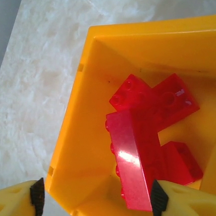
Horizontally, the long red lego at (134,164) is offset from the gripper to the right.
